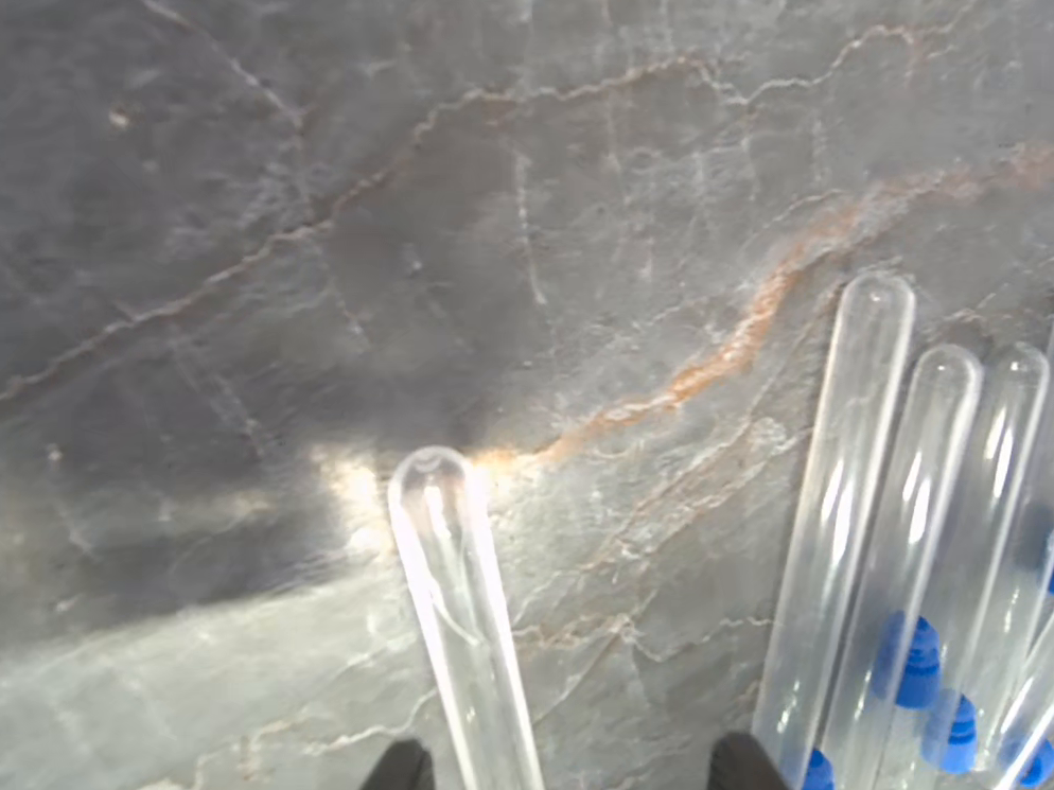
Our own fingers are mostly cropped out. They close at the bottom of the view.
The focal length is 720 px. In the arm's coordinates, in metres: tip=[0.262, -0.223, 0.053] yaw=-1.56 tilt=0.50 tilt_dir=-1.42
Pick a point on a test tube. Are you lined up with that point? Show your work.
Test tube: pixel (439, 489)
Where the gripper would land: (460, 614)
Error right in the picture ≈ -0.002 m
Error up in the picture ≈ 0.024 m
Picture right, in the arm's axes = (cos(yaw), sin(yaw)) = (cos(-1.56), sin(-1.56)) = (0.011, -1.000)
Picture up, in the arm's axes = (-sin(yaw), cos(yaw)) = (1.000, 0.011)
Move = error right * picture right + error up * picture up = -0.002 * (0.011, -1.000) + 0.024 * (1.000, 0.011) = (0.024, 0.002) m
New position = tip + move = (0.262, -0.223) + (0.024, 0.002) = (0.286, -0.221) m
Length of the move = sqrt(0.024^2 + 0.002^2) = 0.024 m
Lined up (within 0.02 m)? 0.024 >= 0.02, so no
